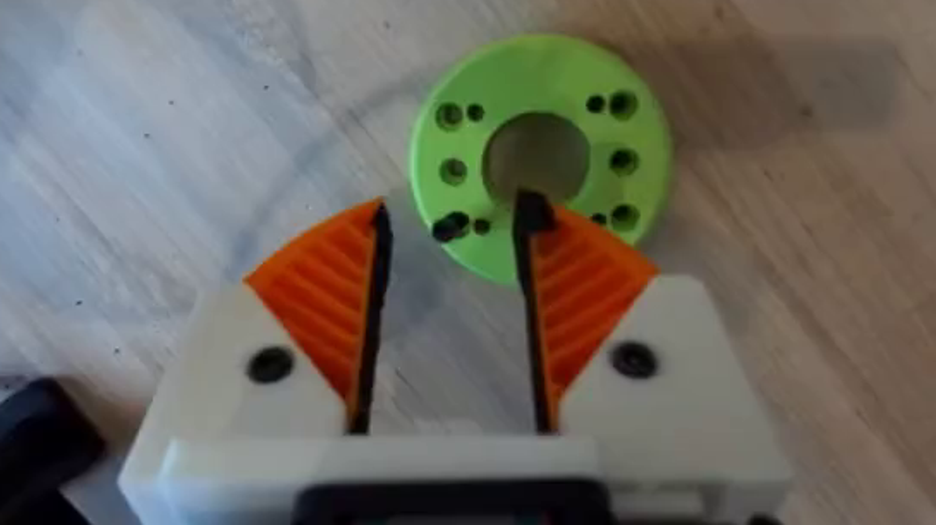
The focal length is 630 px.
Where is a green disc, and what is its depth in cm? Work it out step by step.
Location: (540, 156)
Endpoints: (414, 192), (662, 110)
Span in the image = sqrt((662 - 414)^2 + (192 - 110)^2) = 261 px
Real span: about 9.1 cm
Distance = focal length * real span / span in the image = 630 * 9.1 / 261 = 22.0 cm
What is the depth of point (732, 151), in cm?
23.8
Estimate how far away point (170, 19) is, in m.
0.25
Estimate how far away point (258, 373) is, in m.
0.14
